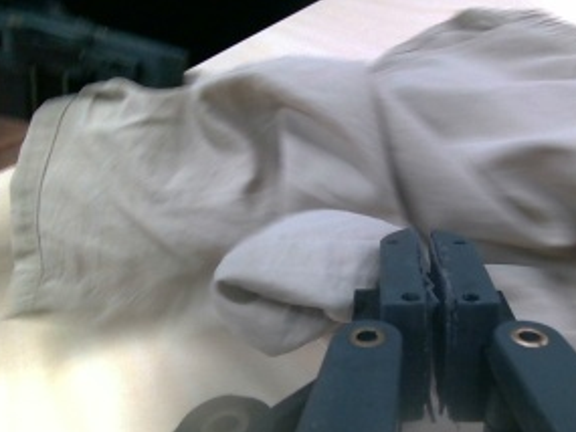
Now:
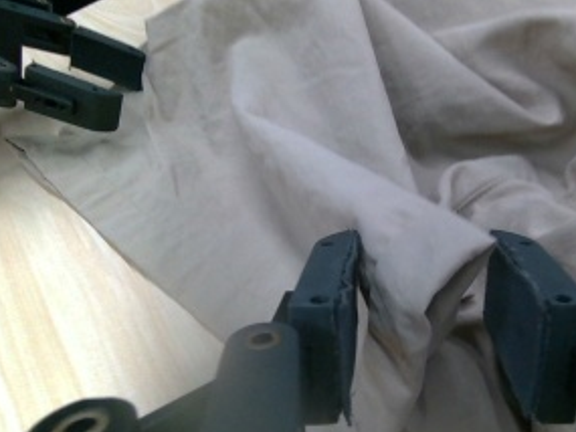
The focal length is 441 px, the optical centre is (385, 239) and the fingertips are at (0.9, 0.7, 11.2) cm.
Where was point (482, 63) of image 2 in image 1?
[498, 181]
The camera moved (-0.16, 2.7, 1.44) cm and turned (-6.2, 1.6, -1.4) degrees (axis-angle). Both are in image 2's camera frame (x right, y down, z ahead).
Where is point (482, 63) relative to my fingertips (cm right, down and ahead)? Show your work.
Same point in image 1: (498, 181)
Lens distortion: small
With the camera's turn undone = (498, 181) rotated by (6.2, -1.6, 1.4) degrees = (489, 135)
Shift in y = 135 - 63 = 72 px
Pixels from centre = 135 - 239 = -104 px
Depth = (focal length * move down - pixels from centre * move ahead) / shift = (441 * 2.7 - (-104) * 1.44) / 72 = (1190.7 - (-149.76)) / 72 = 1340.46 / 72 = 18.6 cm
Right of the camera = (x - centre x) * depth / focal length = (482 - 385) * 18.6 / 441 = 4.1 cm
Down from the camera = (y - centre y) * depth / focal length = (63 - 239) * 18.6 / 441 = -7.4 cm
From the fingertips = (right, down, depth) - fingertips = (4.1, -7.4, 18.6) - (0.9, 0.7, 11.2) = (3.2, -8.1, 7.4) cm
Between the fingers? no
